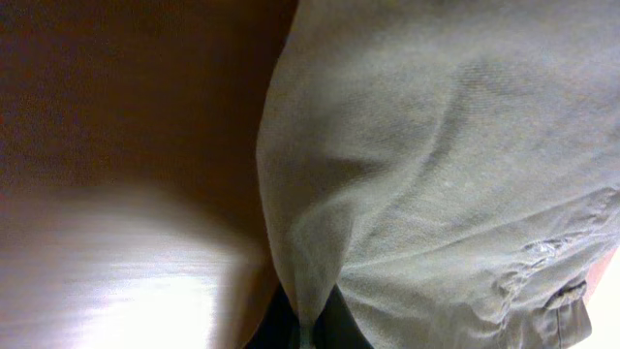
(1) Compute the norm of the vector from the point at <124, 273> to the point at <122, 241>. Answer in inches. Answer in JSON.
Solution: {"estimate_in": 0.4}
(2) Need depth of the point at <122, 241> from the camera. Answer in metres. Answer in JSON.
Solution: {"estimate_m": 0.079}
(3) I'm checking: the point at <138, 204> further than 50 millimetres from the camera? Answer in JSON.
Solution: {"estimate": true}
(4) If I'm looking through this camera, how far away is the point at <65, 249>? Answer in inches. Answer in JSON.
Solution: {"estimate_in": 2.9}
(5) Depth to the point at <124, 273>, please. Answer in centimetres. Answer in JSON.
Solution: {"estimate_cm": 8.3}
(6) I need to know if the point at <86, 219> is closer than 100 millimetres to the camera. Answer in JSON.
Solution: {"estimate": true}
